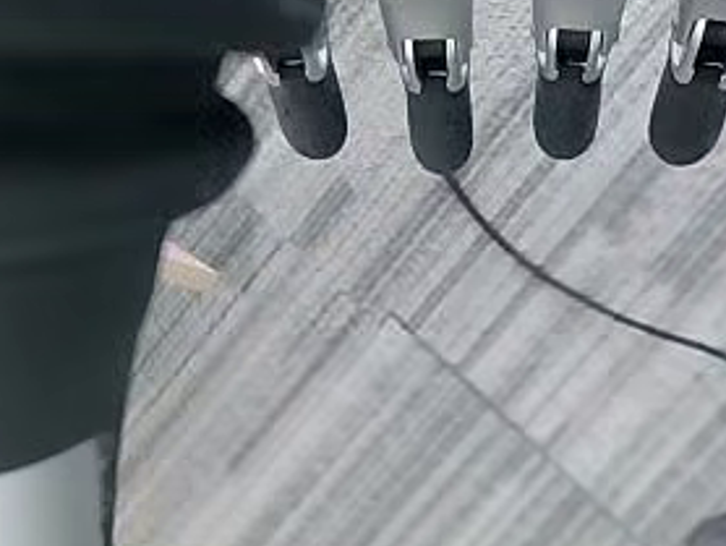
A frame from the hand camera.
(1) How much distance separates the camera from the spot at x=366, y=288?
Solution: 67.4 cm
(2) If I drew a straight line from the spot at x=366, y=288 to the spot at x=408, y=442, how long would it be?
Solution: 12.9 cm
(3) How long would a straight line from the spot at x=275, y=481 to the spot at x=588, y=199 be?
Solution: 33.8 cm
